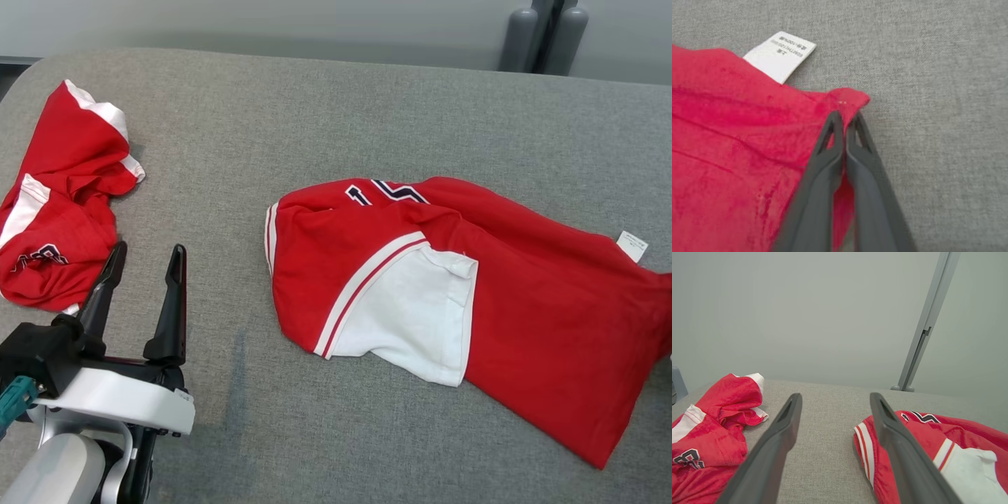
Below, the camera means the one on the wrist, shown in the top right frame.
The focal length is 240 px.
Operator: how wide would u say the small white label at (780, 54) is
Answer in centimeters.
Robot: Probably around 2.6 cm.
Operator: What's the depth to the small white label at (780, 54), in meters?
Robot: The depth is 0.126 m.
